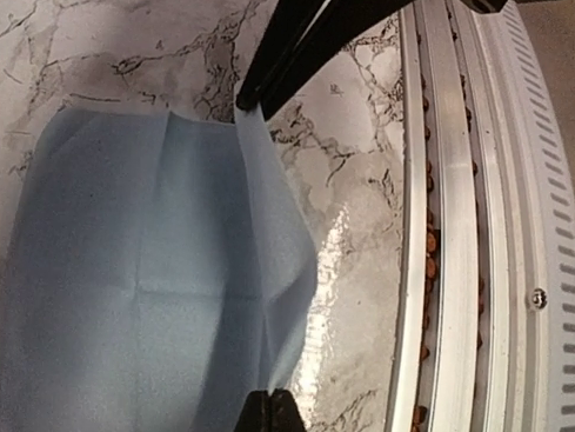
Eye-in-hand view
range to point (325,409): 0.123 m.
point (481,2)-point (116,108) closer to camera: Point (481,2).
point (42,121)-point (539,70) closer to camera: Point (42,121).
